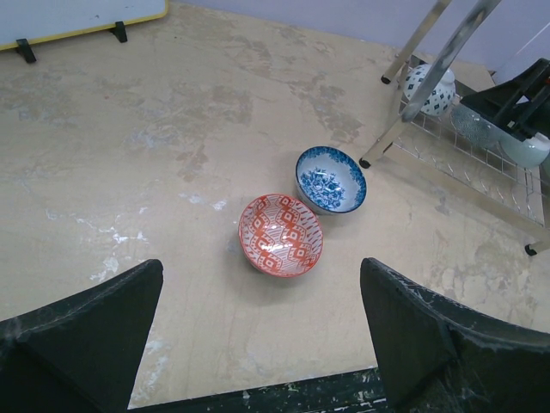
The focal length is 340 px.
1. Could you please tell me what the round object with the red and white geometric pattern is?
It is a bowl.
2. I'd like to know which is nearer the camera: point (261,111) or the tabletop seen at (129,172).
The nearer one is the tabletop seen at (129,172).
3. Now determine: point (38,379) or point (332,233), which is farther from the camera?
I think point (332,233).
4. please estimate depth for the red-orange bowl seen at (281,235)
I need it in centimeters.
About 49.4 cm from the camera.
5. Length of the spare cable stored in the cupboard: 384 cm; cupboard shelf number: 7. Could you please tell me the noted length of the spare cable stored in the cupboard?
The spare cable is noted as 384 cm long.
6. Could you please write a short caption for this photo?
A robot gripper's view of a worn, pale work surface with patterned dishes and a metal rack.
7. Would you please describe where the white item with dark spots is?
It is on the wire shelf of the metal rack at the upper right.
